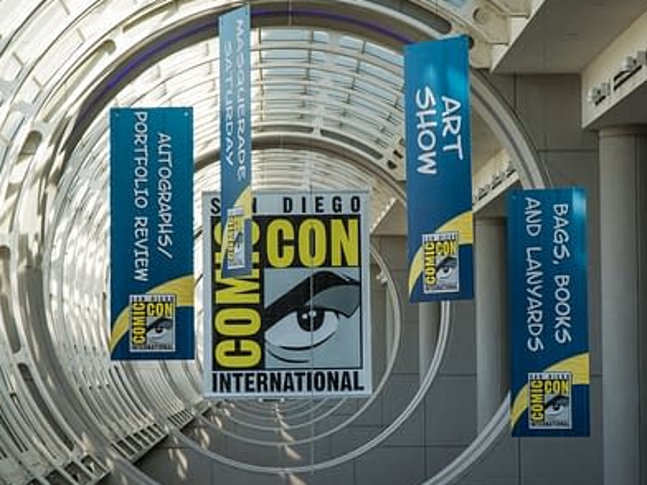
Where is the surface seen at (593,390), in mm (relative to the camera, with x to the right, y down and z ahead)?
(3812, 2087, 21230)

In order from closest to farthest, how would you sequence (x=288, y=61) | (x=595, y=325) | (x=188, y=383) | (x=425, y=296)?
1. (x=425, y=296)
2. (x=595, y=325)
3. (x=288, y=61)
4. (x=188, y=383)

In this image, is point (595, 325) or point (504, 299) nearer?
point (595, 325)

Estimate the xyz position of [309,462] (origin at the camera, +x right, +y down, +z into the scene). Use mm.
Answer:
(-412, 6472, 44205)

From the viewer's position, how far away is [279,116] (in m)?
34.5

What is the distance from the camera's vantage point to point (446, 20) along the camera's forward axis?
2201 cm

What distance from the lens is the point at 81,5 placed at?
834 inches

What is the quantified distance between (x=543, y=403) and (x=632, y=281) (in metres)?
3.88

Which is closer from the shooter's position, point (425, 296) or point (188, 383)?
point (425, 296)

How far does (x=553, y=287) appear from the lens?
57.4 feet

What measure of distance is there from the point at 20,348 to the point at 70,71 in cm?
423

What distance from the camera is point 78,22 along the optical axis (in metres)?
21.4

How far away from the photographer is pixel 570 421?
17.3 meters

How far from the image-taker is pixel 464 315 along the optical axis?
31891mm

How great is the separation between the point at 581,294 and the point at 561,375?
97 cm

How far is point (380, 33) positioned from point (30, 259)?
639cm

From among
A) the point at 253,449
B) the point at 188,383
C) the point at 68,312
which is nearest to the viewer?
the point at 68,312

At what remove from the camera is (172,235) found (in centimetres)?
1778

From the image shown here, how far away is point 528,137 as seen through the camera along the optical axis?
71.2 feet

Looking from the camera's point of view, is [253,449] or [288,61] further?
[253,449]

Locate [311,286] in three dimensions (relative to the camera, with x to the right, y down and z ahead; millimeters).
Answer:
(-156, 551, 18956)

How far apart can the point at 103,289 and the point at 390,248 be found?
1016cm

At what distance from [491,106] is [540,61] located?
3.68ft
